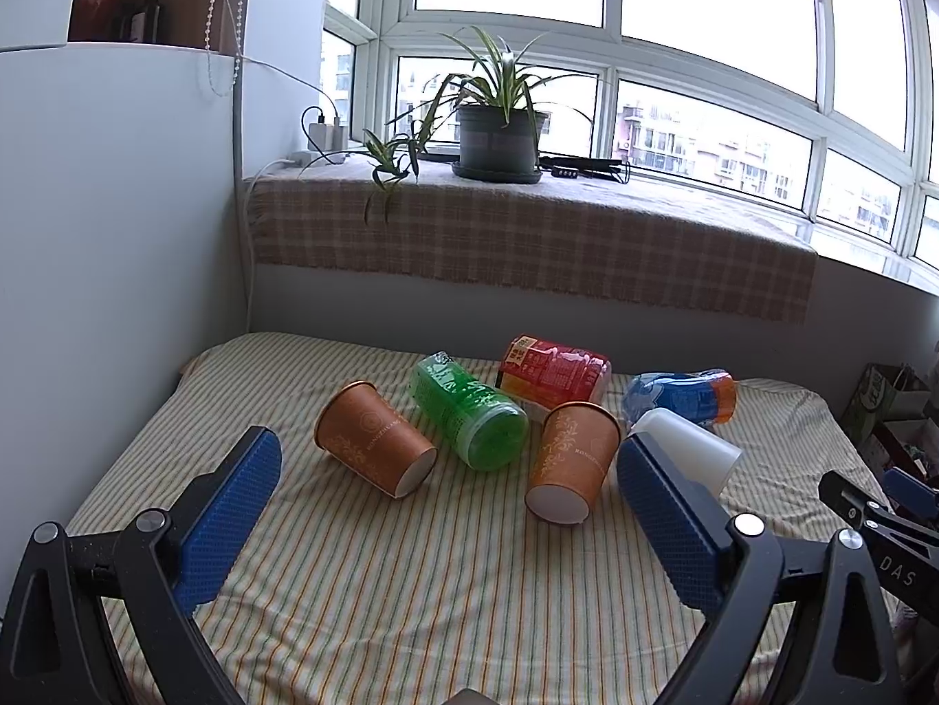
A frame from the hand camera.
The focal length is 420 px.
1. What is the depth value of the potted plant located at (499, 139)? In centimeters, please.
About 58.6 cm
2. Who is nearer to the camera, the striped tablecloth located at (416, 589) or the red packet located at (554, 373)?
The striped tablecloth
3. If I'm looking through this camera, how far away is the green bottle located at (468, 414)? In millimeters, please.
About 330 mm
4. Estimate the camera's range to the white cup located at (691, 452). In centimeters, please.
About 27.5 cm
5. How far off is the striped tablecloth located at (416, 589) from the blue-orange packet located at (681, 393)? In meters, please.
About 0.296 m
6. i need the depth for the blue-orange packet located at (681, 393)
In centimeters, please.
About 36.0 cm
